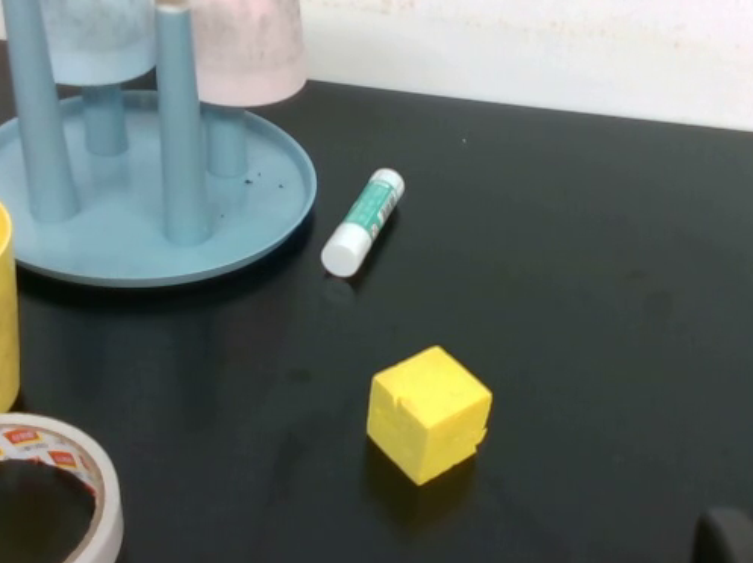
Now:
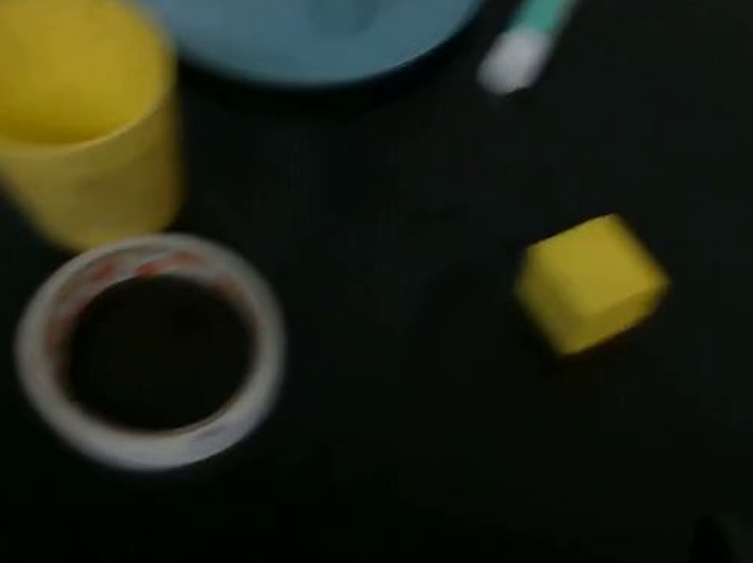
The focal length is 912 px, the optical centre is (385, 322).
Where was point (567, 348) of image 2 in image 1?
[421, 476]
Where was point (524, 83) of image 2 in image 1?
[355, 269]
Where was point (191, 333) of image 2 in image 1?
[27, 510]
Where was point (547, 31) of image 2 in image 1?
[368, 227]
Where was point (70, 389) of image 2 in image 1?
out of view
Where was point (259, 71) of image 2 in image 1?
[102, 279]
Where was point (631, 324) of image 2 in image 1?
[482, 452]
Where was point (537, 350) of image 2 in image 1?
[393, 486]
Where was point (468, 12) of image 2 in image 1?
[300, 222]
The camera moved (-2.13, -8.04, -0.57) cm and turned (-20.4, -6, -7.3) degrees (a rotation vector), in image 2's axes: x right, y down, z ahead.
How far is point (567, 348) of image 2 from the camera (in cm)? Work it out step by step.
In image 1: (421, 476)
Lens distortion: small
With the camera's turn undone = (421, 476) rotated by (20.4, 6, 7.3) degrees = (519, 158)
Parallax in y = 158 − 348 = -190 px
Pixels from centre = 158 − 322 = -164 px
Depth = (focal length × move down − pixels from centre × move ahead) / parallax = (912 × (-8.04) − (-164) × (-0.57)) / (-190) = (-7332.48 − 93.48) / (-190) = -7425.96 / (-190) = 39.1 cm
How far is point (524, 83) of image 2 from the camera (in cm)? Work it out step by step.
In image 1: (355, 269)
Lens distortion: small
With the camera's turn undone = (355, 269) rotated by (20.4, 6, 7.3) degrees = (483, -76)
Parallax in y = -76 − 83 = -159 px
Pixels from centre = -76 − 322 = -398 px
Depth = (focal length × move down − pixels from centre × move ahead) / parallax = (912 × (-8.04) − (-398) × (-0.57)) / (-159) = (-7332.48 − 226.86) / (-159) = -7559.34 / (-159) = 47.5 cm
